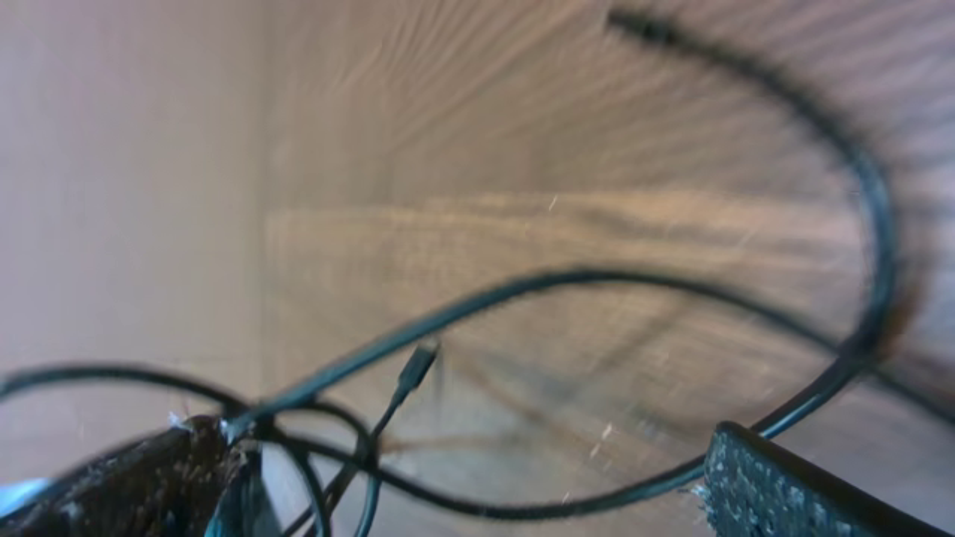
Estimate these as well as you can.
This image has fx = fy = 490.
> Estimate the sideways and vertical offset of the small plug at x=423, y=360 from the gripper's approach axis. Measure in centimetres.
left by 3.1 cm / down by 10.1 cm
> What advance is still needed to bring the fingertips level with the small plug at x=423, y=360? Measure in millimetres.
~169 mm
